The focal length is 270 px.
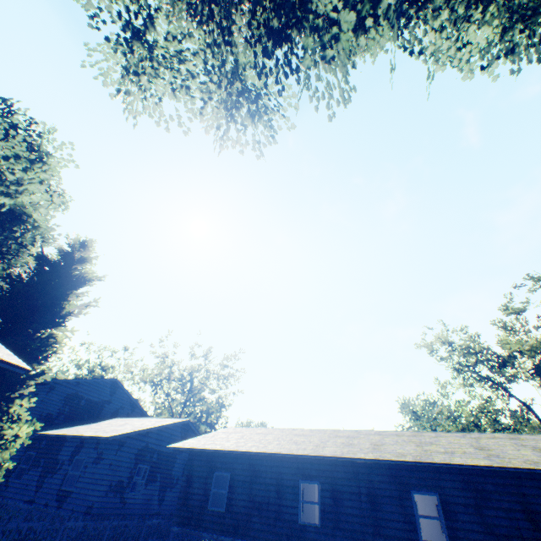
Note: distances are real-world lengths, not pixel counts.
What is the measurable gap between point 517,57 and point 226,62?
44.7ft

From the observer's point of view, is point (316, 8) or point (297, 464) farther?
point (297, 464)

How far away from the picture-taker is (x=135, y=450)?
16.9m

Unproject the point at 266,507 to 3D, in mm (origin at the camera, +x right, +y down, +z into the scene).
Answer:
(-186, 11614, 13250)

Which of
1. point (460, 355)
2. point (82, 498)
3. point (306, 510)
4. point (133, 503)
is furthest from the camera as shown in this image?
point (460, 355)

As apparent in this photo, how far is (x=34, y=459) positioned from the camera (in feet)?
58.1

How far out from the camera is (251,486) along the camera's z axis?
1407cm

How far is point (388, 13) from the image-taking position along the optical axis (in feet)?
37.7

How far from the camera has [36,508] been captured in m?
15.3

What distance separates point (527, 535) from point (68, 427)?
82.8 feet

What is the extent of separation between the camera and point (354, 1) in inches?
410

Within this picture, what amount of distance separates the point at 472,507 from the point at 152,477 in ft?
57.6

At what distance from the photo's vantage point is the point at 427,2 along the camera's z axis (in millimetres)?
13617

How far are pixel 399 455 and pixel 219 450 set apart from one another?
9010 mm

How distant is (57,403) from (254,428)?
16291 millimetres

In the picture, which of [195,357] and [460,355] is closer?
[460,355]

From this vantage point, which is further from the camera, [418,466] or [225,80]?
[225,80]

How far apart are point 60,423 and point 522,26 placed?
122 feet

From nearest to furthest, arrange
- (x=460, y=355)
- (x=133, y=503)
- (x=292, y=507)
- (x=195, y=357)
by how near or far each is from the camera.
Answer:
(x=292, y=507), (x=133, y=503), (x=460, y=355), (x=195, y=357)

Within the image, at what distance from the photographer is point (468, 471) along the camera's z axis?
11.3 m

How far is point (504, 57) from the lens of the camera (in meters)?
13.6

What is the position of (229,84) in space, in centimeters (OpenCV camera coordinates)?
(-247, -1123, 1630)

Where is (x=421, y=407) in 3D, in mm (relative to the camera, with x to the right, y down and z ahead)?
(37443, 34087, 67125)
